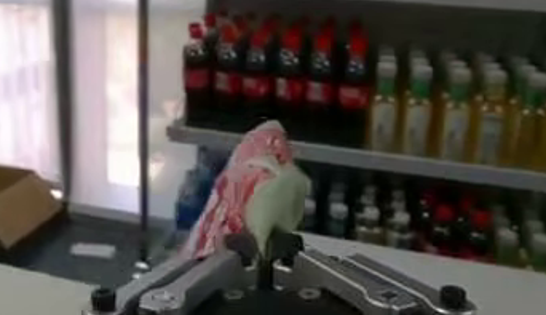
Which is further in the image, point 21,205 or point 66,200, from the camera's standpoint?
point 66,200

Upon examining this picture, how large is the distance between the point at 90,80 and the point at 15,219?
1.909ft

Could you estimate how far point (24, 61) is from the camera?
1991 millimetres

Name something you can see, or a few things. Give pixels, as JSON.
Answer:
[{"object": "shirt", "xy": [253, 191]}]

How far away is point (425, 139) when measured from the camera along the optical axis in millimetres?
1153

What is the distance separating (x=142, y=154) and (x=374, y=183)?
1.945 ft

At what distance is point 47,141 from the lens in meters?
2.095

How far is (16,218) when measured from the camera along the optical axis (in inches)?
74.44

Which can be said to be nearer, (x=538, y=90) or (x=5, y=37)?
(x=538, y=90)

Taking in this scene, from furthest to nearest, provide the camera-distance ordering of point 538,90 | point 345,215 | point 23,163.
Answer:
point 23,163
point 345,215
point 538,90

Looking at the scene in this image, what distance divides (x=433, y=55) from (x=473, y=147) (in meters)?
0.254

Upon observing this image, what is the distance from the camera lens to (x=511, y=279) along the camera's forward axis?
629mm

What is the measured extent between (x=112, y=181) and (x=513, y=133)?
151.3 centimetres

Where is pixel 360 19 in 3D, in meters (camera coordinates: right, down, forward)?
(0.218, -0.349, 1.335)

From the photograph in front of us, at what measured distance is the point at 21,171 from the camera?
83.74 inches

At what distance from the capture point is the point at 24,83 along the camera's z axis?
2.023 meters

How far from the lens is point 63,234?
2060 millimetres

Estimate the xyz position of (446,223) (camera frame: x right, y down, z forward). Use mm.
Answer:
(374, 140, 1199)
